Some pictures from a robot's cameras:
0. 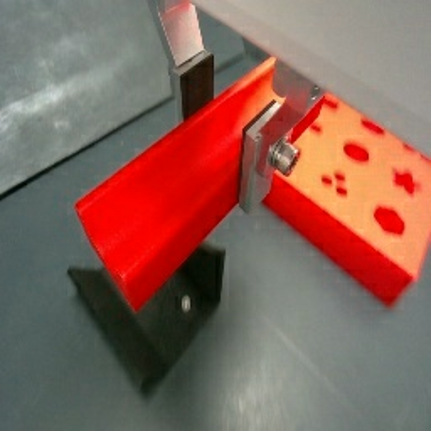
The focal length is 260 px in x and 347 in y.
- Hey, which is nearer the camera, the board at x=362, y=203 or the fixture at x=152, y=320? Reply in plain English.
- The fixture, by the look of it.
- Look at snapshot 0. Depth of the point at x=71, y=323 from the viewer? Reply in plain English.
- 273 millimetres.
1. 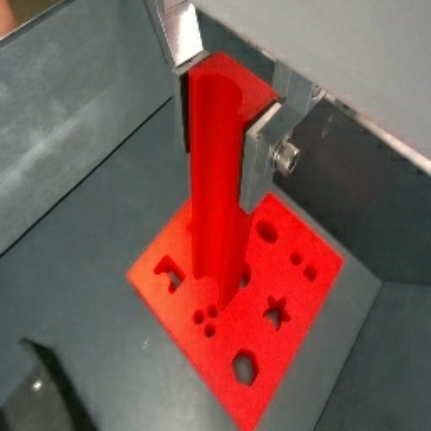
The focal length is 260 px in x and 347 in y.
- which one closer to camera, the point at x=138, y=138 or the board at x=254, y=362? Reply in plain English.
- The board at x=254, y=362 is closer.
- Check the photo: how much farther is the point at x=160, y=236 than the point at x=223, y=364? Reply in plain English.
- About 70 millimetres further away.
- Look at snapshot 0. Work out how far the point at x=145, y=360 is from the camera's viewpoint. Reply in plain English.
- Approximately 235 millimetres.
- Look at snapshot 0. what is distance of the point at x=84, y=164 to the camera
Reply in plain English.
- 400 millimetres.
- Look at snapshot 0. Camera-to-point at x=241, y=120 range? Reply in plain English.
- It's about 153 millimetres away.
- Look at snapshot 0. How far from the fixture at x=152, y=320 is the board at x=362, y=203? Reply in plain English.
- The distance is about 265 millimetres.
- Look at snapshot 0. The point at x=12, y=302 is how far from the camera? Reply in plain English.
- Around 282 millimetres.
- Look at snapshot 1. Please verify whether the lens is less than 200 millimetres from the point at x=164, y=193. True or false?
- False.
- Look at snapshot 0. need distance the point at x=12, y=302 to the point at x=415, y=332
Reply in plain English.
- Best guess: 440 millimetres.
